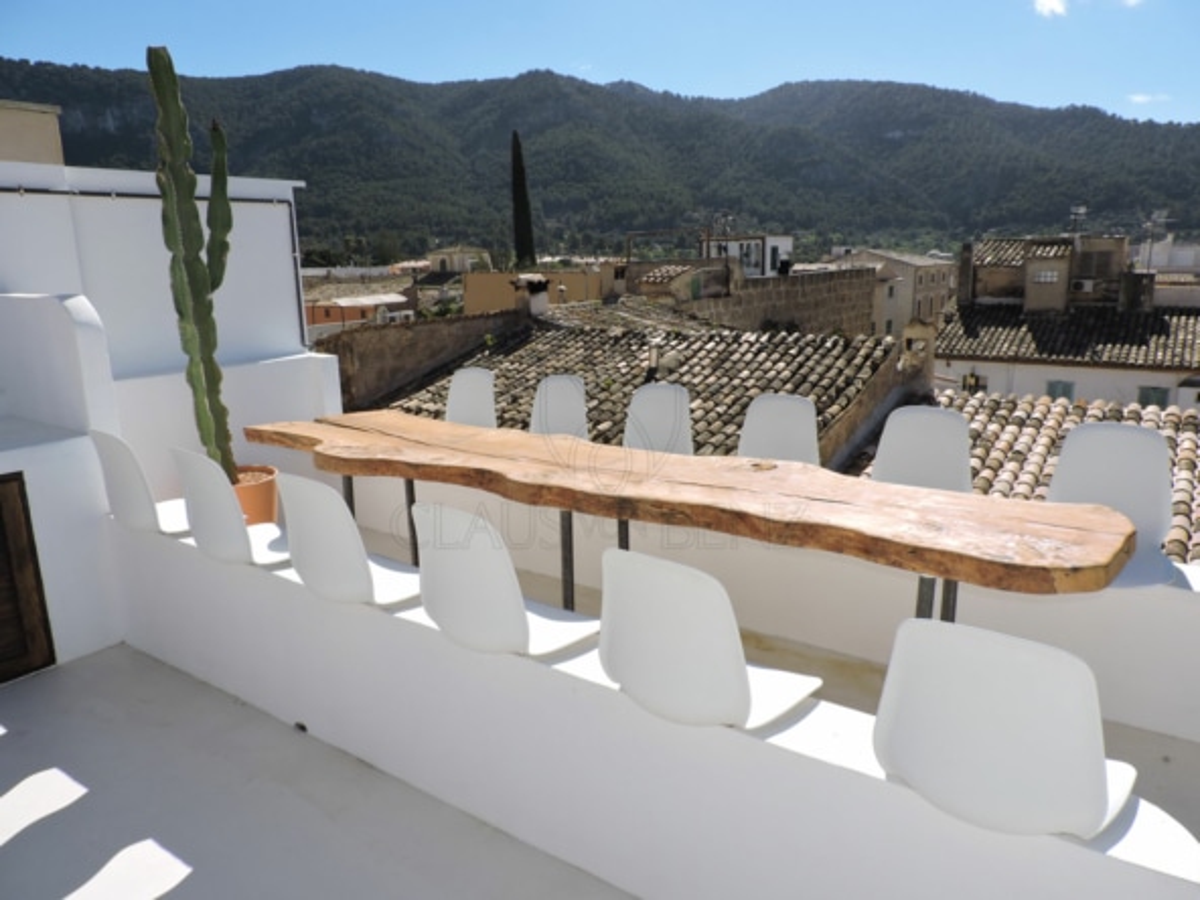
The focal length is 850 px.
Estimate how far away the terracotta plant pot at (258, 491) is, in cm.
434.0
